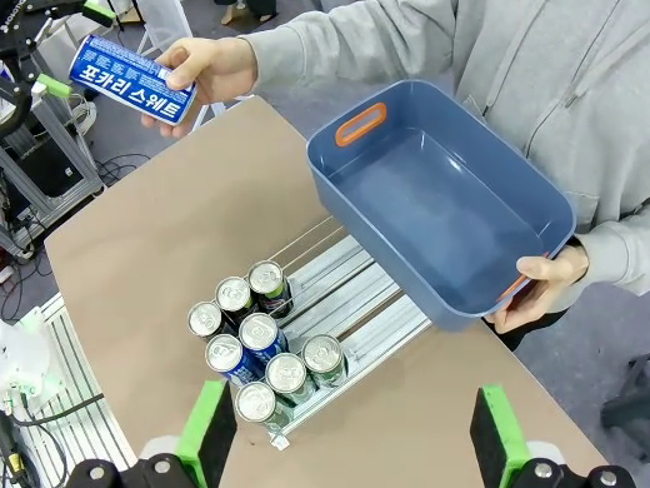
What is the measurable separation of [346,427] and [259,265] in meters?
0.277

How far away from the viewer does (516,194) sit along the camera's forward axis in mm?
526

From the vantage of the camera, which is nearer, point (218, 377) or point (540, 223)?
point (540, 223)

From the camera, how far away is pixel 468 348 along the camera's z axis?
681 millimetres

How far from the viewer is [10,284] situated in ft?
6.010

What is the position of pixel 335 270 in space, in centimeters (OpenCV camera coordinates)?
(1.8, 4.5, 76.3)

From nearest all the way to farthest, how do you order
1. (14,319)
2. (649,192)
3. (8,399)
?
(649,192), (8,399), (14,319)

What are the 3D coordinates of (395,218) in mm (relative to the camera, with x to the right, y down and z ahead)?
(89, -33, 562)

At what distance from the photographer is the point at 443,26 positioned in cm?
55.4

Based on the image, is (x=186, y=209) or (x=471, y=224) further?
(x=186, y=209)

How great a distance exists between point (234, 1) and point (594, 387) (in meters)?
2.767

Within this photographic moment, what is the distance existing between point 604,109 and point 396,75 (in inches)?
11.90

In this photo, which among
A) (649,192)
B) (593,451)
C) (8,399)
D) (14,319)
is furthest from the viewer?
(14,319)

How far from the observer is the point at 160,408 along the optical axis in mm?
684

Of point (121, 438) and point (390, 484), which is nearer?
point (390, 484)

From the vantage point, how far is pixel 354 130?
556 millimetres

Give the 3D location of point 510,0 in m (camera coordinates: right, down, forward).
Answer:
(0.211, -0.286, 0.440)

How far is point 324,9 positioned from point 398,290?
186.4 centimetres

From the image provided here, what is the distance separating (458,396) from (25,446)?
0.927m

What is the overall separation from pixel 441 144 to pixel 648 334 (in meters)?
1.548

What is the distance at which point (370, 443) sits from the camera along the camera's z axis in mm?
628

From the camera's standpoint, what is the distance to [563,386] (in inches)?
57.27

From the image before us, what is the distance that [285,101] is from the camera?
218.6cm
